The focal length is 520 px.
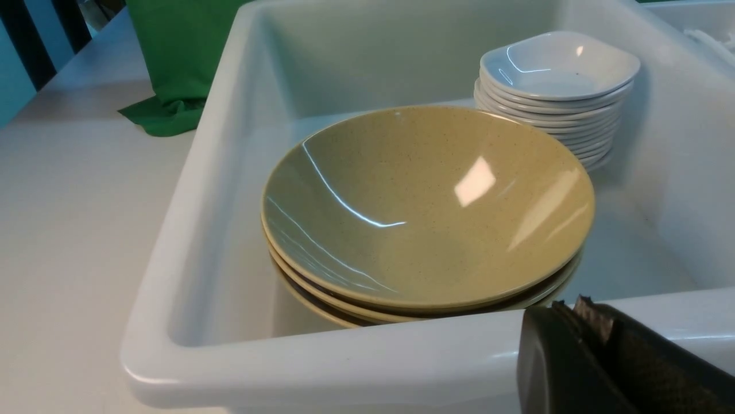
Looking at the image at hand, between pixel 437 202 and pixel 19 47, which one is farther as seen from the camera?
pixel 19 47

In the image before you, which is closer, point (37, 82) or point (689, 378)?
point (689, 378)

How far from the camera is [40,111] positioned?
30.56 inches

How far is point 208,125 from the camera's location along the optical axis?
0.386 meters

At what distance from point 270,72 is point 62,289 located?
1.022 ft

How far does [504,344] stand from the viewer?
0.699 ft

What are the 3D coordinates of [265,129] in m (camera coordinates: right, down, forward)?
(-0.103, -0.082, 0.509)

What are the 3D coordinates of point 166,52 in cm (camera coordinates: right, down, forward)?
(-26.2, -20.8, 67.1)

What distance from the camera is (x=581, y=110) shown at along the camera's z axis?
444 mm

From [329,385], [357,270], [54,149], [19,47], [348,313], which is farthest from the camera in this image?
[19,47]

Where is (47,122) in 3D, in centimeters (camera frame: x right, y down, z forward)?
(-46.1, -13.0, 74.6)

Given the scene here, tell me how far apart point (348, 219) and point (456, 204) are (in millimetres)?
92

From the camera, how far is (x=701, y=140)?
40.2 cm

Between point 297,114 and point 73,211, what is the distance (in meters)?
0.283

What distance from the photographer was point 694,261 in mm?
416

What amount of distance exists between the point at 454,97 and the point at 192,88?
349 millimetres

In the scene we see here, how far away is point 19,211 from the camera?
58.1cm

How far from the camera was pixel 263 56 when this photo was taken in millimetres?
578

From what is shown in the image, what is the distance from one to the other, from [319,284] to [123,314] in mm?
245

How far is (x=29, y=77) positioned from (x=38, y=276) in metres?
0.569

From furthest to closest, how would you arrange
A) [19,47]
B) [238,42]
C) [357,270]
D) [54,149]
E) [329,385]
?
[19,47], [54,149], [238,42], [357,270], [329,385]

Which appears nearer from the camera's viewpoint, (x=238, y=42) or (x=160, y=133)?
(x=238, y=42)

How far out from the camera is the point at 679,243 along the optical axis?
0.435m
